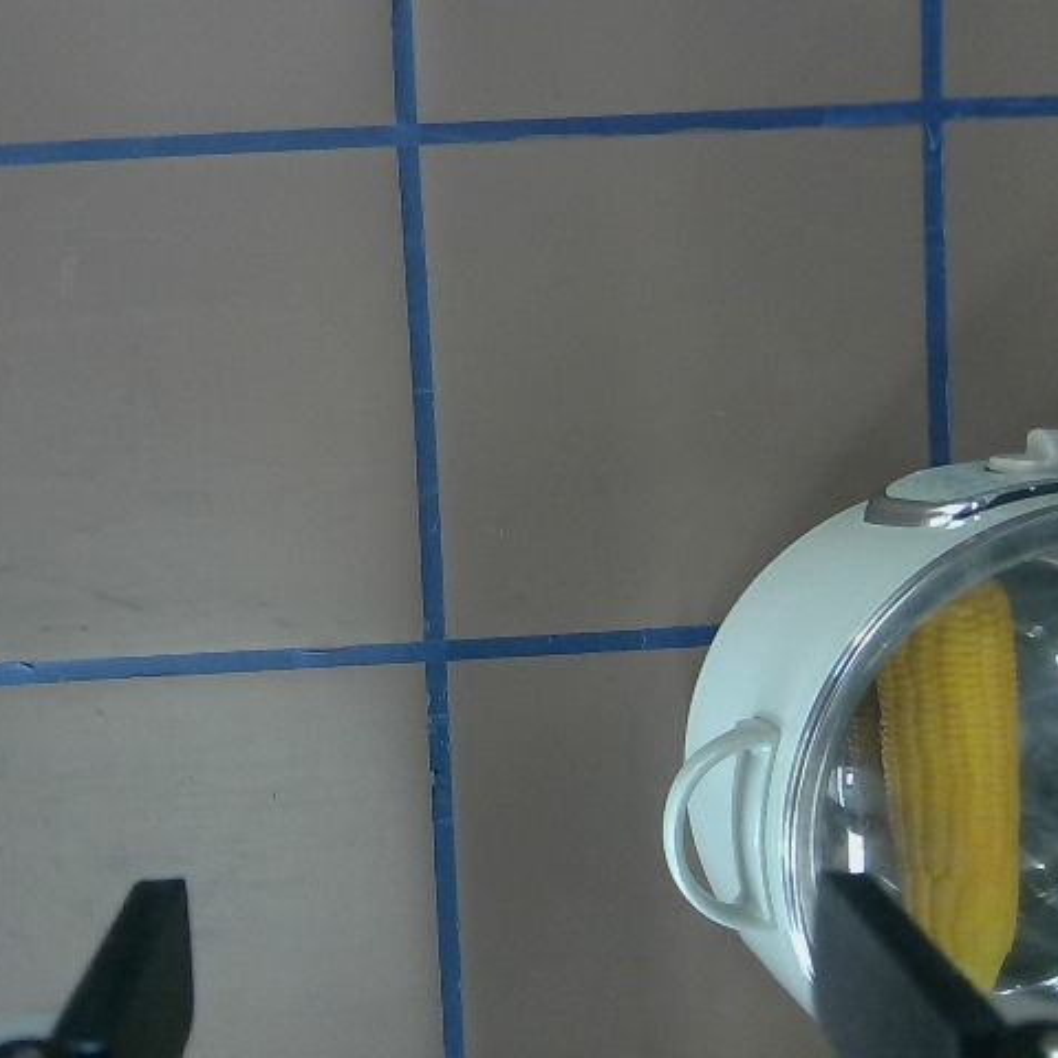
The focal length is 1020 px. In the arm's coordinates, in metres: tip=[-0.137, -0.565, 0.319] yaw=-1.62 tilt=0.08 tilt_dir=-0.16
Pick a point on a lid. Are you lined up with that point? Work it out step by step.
Lid: at (953, 776)
Going straight down, the gripper lands at: (435, 634)
Gap right in the picture ~ 0.198 m
Gap up in the picture ~ -0.045 m
Picture right, in the arm's axes = (cos(yaw), sin(yaw)) = (cos(-1.62), sin(-1.62)) = (-0.049, -0.999)
Picture up, in the arm's axes = (-sin(yaw), cos(yaw)) = (0.999, -0.049)
Move = gap right * picture right + gap up * picture up = 0.198 * (-0.049, -0.999) + (-0.045) * (0.999, -0.049) = (-0.055, -0.196) m
Target = tip + move = (-0.137, -0.565) + (-0.055, -0.196) = (-0.192, -0.761) m
Length of the move = sqrt((-0.055)**2 + (-0.196)**2) = 0.204 m
Lined up (within 0.02 m)? 0.204 >= 0.02, so no
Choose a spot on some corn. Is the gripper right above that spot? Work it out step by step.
Corn: at (948, 699)
Going straight down, the gripper lands at: (435, 634)
Gap right in the picture ~ 0.195 m
Gap up in the picture ~ -0.014 m
Picture right, in the arm's axes = (cos(yaw), sin(yaw)) = (cos(-1.62), sin(-1.62)) = (-0.049, -0.999)
Picture up, in the arm's axes = (-sin(yaw), cos(yaw)) = (0.999, -0.049)
Move = gap right * picture right + gap up * picture up = 0.195 * (-0.049, -0.999) + (-0.014) * (0.999, -0.049) = (-0.024, -0.194) m
Target = tip + move = (-0.137, -0.565) + (-0.024, -0.194) = (-0.161, -0.759) m
Length of the move = sqrt((-0.024)**2 + (-0.194)**2) = 0.195 m
Lined up (within 0.02 m)? 0.195 >= 0.02, so no
